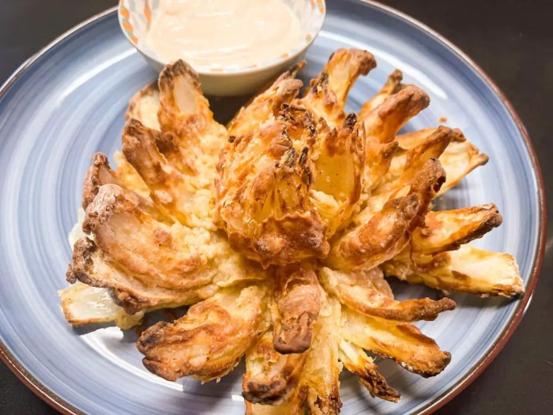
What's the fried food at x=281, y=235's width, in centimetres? It measures about 17.0 cm.
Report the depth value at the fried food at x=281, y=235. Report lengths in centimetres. Around 31.1 cm.
